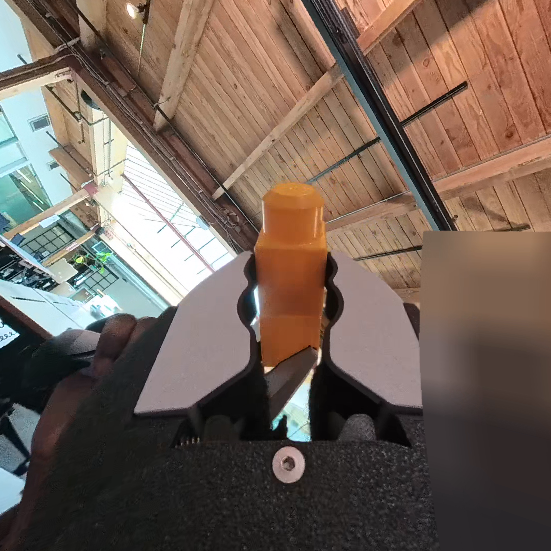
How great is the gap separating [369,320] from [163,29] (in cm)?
428.4

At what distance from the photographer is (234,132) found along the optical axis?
351.4 cm

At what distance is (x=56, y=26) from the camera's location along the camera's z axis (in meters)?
3.71

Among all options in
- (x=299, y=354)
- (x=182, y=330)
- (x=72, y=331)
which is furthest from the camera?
(x=72, y=331)

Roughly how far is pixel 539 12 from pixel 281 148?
2.27 m

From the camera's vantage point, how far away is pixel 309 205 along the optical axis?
0.358ft

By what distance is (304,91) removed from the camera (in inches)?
100.74

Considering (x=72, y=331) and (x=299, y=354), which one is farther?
(x=72, y=331)

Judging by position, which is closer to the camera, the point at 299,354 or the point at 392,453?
the point at 392,453

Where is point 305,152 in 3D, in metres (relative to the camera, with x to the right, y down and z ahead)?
(0.350, -1.381, 3.035)

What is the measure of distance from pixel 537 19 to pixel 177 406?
2.47m

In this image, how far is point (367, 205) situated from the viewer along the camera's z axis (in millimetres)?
2995

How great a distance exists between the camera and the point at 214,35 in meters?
2.76

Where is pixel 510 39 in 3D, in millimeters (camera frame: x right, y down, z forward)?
(1389, -1397, 1536)

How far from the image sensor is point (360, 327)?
0.08m

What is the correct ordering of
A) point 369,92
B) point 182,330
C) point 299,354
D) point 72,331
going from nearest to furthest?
point 182,330 → point 299,354 → point 72,331 → point 369,92

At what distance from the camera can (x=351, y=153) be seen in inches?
104.36

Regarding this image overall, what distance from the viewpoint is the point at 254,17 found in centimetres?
239.0

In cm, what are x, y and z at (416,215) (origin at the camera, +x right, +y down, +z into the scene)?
(144.1, -61.8, 271.4)

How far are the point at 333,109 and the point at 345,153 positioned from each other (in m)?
0.42

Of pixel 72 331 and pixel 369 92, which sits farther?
pixel 369 92

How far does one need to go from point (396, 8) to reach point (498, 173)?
1.22m

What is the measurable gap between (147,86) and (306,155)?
8.882 ft
